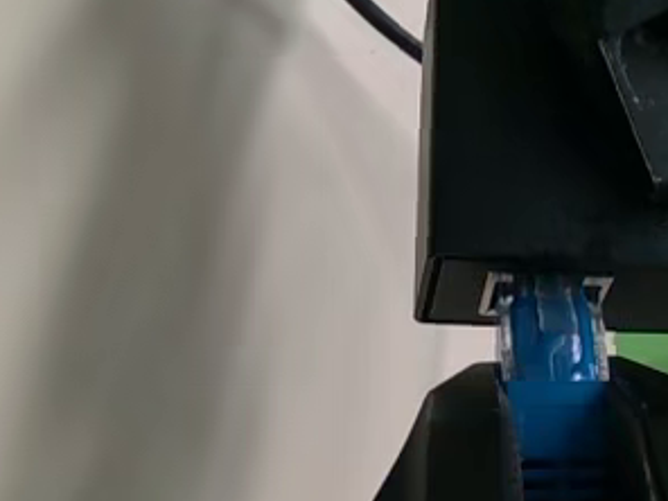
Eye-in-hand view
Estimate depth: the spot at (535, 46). It's roughly 9.7 cm from the lens.
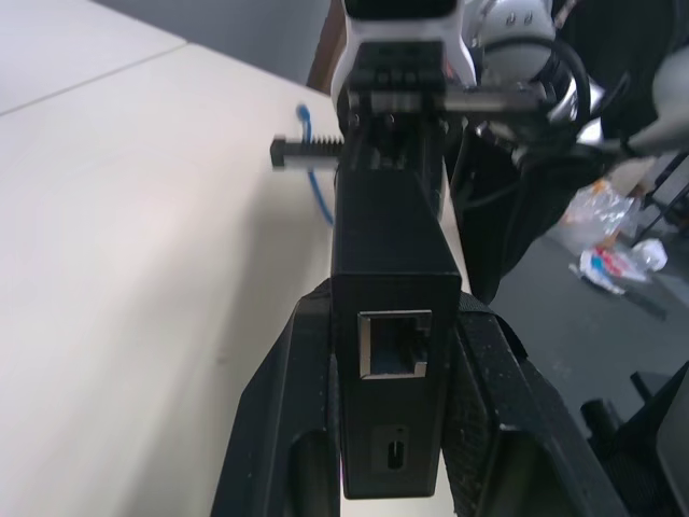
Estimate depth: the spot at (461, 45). It's roughly 16.6 cm from the lens.
